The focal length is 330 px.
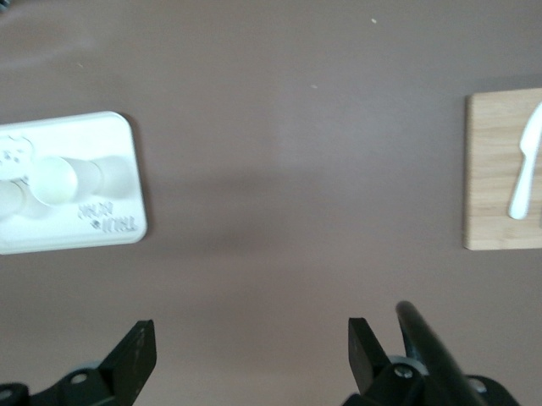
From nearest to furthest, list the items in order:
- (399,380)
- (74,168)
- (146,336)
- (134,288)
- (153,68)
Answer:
(399,380)
(146,336)
(74,168)
(153,68)
(134,288)

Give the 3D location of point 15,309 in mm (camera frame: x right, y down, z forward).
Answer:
(-489, 200, 617)

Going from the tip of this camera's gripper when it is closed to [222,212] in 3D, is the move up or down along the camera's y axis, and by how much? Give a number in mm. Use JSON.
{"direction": "up", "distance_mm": 46}

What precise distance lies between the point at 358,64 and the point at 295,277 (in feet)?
1.159

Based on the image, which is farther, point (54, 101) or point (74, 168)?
point (54, 101)

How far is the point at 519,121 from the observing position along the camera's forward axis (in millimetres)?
474

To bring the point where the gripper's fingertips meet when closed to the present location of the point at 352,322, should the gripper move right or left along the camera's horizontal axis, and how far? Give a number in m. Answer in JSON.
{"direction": "right", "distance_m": 0.046}

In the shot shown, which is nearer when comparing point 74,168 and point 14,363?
point 74,168

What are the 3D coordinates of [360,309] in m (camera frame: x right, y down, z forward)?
(0.148, 0.178, 0.554)

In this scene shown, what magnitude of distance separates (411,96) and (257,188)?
27.5 centimetres

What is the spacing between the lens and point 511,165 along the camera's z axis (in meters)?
0.485

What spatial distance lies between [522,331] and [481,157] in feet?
0.980

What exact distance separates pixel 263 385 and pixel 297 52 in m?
0.572

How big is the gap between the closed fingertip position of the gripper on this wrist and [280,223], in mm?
382

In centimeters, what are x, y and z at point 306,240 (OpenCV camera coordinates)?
(5.6, 6.0, 54.4)

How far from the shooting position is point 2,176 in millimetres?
576

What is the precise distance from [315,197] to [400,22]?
0.290 metres

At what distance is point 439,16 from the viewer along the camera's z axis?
0.474m

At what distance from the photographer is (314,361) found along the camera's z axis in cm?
57.6

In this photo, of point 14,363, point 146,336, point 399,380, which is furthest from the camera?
point 14,363

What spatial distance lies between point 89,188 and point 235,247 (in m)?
0.253

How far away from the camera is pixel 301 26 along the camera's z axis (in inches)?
19.46

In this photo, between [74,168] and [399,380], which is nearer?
[399,380]

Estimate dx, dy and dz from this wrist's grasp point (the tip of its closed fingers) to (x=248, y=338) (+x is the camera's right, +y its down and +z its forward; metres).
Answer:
(-0.033, 0.180, 0.417)

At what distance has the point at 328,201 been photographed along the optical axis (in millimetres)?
531

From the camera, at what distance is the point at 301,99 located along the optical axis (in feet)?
1.675

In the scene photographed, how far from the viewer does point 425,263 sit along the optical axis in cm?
53.2
